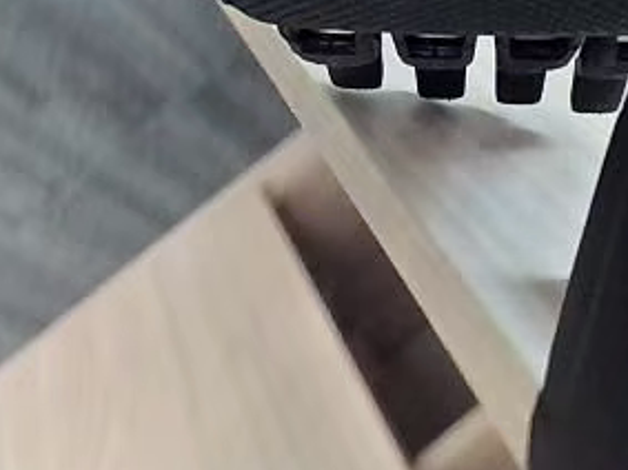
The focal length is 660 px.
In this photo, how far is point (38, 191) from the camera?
2.589 ft

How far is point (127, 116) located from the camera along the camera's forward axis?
2.478 feet

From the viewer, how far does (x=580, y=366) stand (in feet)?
0.195

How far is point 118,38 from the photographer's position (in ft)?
2.288

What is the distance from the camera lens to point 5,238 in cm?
81.6

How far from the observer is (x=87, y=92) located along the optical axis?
727 mm
